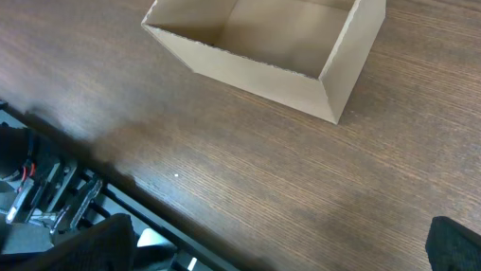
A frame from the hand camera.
**Question:** In image terms, is the box seen at x=267, y=13 left of the end effector? Format: JSON
**Answer:** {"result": true}

**Question:** State the up/down offset of the box seen at x=267, y=13 from the gripper's pointing line in the gripper's frame. Measure in cm. Format: JSON Positive means down.
**Answer:** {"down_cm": -2.9}

**Question:** Along the tool's pointing axis, how far past the tip is the box seen at x=267, y=13, in cm? Format: JSON
**Answer:** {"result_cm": 33.0}

